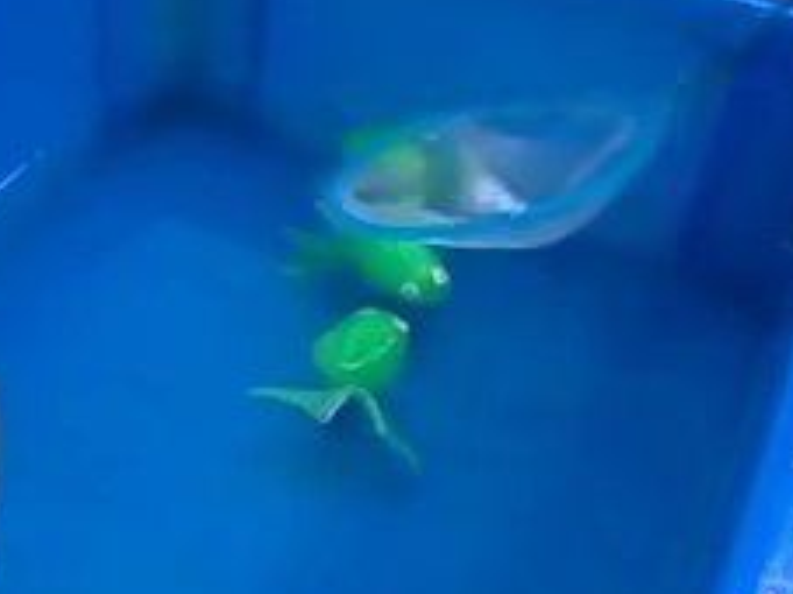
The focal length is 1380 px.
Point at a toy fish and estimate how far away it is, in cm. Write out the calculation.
Position in the image: (406, 274)
Endpoints: (295, 261), (448, 278)
Size in pixels = √((448 - 295)² + (278 - 261)²) = 154 px
Physical size ≈ 3.4 cm
Depth = focal length · physical size / size in pixels = 1380 · 3.4 / 154 = 30.5 cm
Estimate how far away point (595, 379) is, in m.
0.283
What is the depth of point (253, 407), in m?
0.268
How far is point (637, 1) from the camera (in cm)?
26.9
